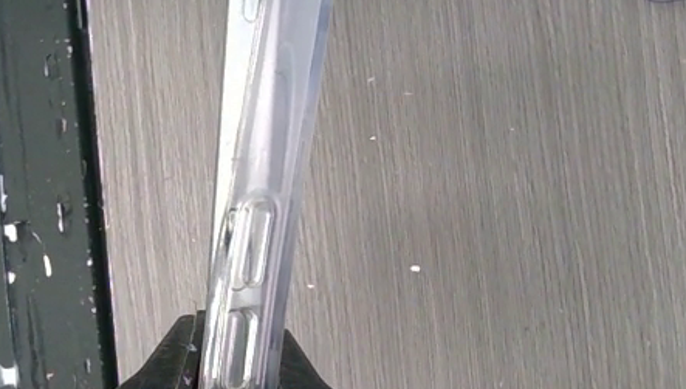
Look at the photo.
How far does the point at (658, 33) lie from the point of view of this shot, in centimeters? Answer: 40.6cm
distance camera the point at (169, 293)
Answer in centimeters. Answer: 40.9cm
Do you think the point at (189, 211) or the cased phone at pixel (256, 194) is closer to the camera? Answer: The cased phone at pixel (256, 194)
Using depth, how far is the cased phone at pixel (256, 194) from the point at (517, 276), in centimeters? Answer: 33.0cm
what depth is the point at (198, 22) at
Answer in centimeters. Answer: 42.1cm
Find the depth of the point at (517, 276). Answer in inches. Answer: 15.7in
